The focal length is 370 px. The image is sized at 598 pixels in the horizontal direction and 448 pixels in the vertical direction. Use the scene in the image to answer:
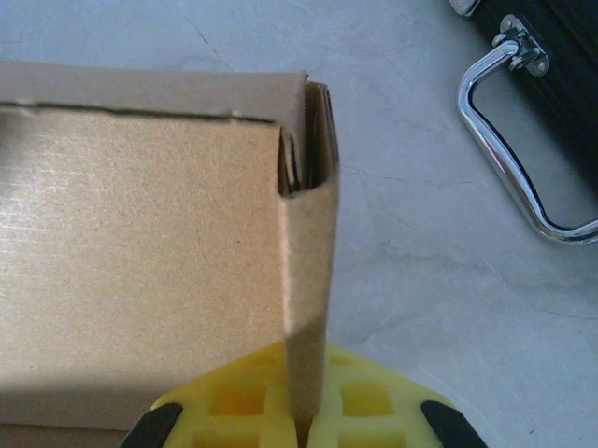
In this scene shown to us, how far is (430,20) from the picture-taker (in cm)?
21.9

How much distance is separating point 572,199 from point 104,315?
0.220 meters

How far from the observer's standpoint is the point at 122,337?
113 mm

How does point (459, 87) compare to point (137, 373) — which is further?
point (459, 87)

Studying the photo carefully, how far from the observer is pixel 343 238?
7.02 inches

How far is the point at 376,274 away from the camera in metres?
0.174

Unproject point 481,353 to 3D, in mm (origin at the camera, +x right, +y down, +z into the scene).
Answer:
(85, 58, 166)

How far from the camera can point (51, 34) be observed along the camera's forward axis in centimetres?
20.3

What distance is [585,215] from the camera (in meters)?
0.186

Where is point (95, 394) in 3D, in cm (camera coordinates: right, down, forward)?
(-7.0, 6.0, 12.9)

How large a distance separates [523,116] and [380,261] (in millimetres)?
118

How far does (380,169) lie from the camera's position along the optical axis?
19.0cm

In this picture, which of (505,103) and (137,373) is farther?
(505,103)

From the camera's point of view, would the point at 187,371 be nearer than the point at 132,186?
No

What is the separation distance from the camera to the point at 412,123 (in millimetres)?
198

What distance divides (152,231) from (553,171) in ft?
0.663

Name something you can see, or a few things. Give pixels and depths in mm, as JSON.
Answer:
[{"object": "box", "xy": [140, 232], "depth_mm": 95}]

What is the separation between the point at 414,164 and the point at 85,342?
0.540 feet
